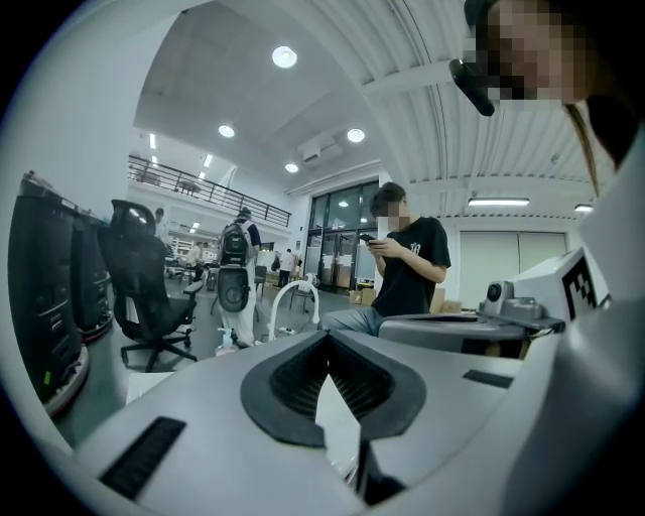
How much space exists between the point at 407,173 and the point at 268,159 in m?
5.718

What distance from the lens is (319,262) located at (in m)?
6.179

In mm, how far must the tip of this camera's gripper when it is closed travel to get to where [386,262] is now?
889

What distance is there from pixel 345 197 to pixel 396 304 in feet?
19.137

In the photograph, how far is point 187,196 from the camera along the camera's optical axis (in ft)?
12.890

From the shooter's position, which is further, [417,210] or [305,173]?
[305,173]

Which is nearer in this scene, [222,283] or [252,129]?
[222,283]

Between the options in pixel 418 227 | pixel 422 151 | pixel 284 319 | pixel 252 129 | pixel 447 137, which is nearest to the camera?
pixel 418 227

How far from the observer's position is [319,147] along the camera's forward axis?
181.38 inches

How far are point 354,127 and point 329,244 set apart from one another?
13.916 ft

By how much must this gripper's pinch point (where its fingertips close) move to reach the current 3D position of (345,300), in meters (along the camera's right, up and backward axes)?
(0.588, -1.265, -4.253)

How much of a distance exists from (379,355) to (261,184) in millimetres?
7350

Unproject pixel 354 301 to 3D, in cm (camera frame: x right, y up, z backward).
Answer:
(85.1, -133.0, -427.9)

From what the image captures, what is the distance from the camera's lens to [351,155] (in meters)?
5.068

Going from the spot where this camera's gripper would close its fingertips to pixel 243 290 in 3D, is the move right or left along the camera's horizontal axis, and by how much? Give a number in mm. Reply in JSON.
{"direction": "left", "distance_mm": 814}

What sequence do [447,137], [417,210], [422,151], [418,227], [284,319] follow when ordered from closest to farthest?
[418,227]
[447,137]
[422,151]
[284,319]
[417,210]

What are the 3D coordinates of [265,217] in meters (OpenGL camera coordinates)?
(-2.651, 1.746, -6.444)

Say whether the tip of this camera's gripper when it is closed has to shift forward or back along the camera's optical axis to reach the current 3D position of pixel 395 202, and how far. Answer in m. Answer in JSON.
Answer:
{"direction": "forward", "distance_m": 0.683}

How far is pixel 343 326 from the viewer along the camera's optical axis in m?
0.934

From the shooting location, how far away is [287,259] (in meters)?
5.259

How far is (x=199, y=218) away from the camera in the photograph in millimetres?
4538

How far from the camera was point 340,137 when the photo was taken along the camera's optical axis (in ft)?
14.244

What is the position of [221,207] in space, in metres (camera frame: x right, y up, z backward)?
(-3.808, 1.807, -4.832)

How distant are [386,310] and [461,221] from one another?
4.259 meters

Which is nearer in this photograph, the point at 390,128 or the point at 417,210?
the point at 390,128

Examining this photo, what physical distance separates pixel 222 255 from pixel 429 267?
1.693m

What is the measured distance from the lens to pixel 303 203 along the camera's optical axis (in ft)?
22.380
